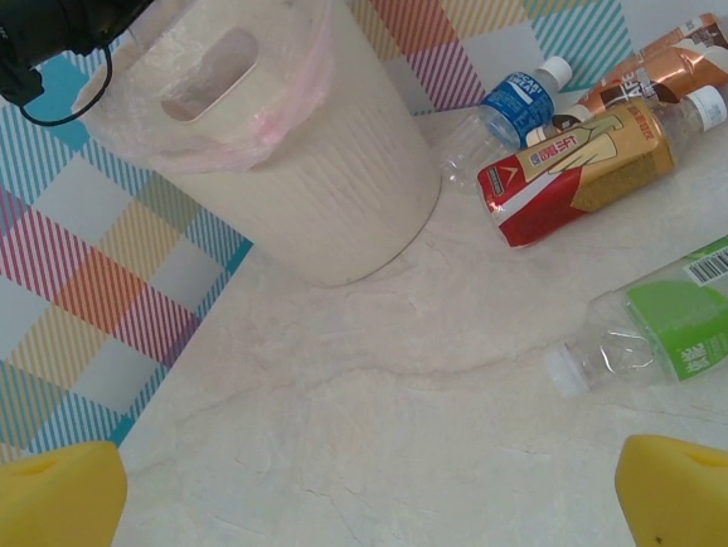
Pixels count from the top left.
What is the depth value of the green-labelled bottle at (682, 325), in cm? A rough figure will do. 27 cm
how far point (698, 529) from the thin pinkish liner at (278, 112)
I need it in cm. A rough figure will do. 38 cm
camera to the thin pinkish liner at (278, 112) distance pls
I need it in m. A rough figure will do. 0.39 m
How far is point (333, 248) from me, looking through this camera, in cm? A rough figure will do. 51 cm
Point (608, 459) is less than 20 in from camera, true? yep
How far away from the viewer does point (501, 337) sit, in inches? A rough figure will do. 16 in
